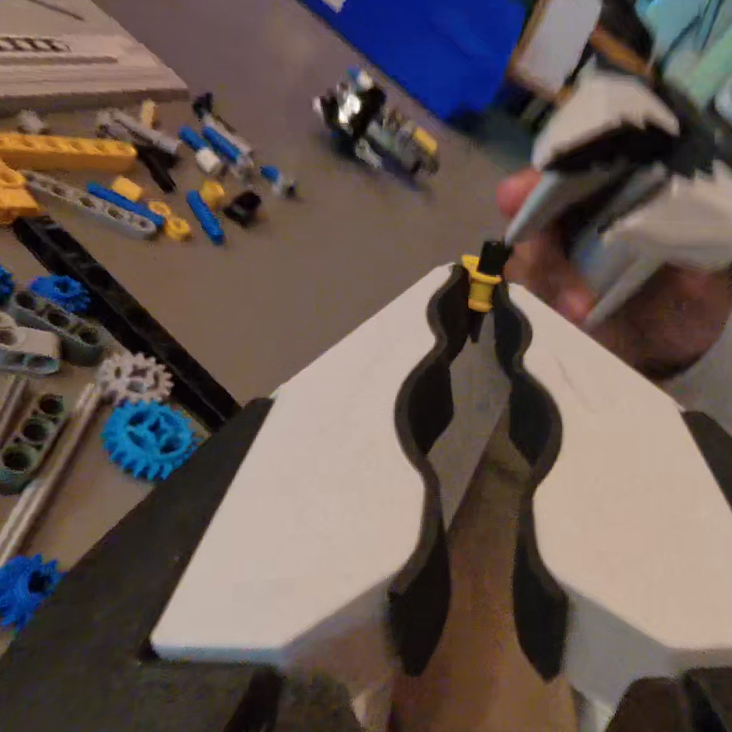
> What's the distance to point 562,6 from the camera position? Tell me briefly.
Around 48.0 cm.
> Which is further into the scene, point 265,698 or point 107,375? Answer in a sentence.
That's point 107,375.
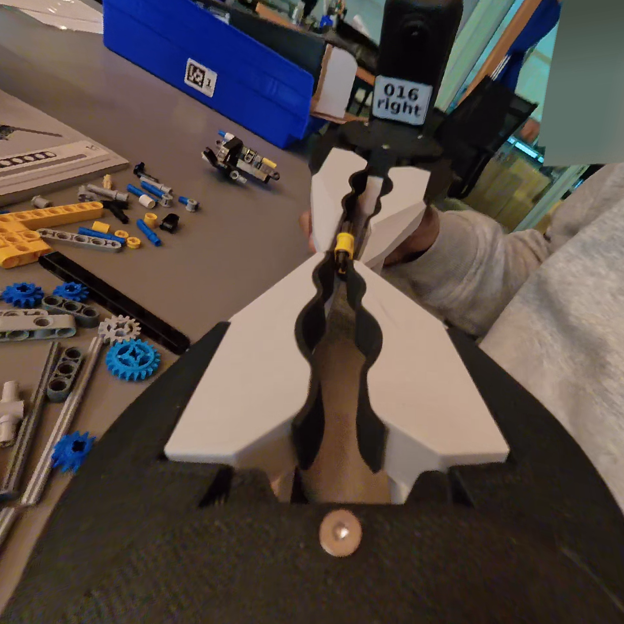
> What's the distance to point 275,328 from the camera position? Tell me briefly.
Around 9.6 cm.
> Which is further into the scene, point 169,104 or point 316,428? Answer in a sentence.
That's point 169,104.
